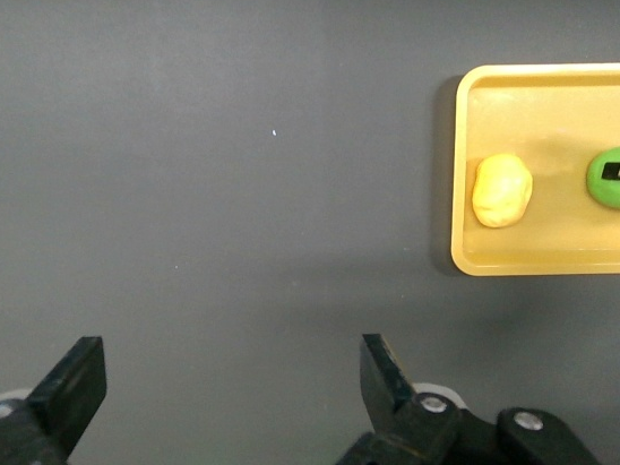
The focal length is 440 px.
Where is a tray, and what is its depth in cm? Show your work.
Pixel: (553, 114)
Edges: (535, 66), (535, 274)
Apparent size = 274 − 66 = 208 px
Real size ≈ 26.3 cm
Depth = focal length × real size ÷ apparent size = 440 × 26.3 ÷ 208 = 55.6 cm
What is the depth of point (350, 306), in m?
0.592
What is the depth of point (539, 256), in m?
0.576
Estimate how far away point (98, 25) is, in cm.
55.1
